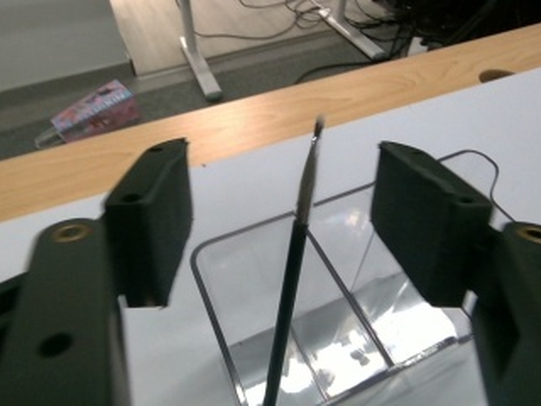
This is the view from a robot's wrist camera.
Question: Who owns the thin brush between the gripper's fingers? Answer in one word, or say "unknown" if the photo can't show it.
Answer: Unknown

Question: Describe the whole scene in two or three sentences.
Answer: Two black gripper fingers frame a thin, dark brush that stands upright over a white tabletop with a light wood edge. A clear container with dark edges sits on the table behind the brush. Beyond the table, the floor has cables, light-coloured metal legs and a colourful package lying on it.

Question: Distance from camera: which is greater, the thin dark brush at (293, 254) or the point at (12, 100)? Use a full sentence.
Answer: Comparing how far the thin dark brush at (293, 254) and the point at (12, 100) are from the camera, the farther is the point at (12, 100).

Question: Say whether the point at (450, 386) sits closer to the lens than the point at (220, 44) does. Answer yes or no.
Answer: yes

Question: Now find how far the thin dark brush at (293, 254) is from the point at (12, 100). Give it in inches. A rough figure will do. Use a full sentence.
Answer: The actual distance between the point at (12, 100) and the thin dark brush at (293, 254) is close to 69in.

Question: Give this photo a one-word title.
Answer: Paintbrush

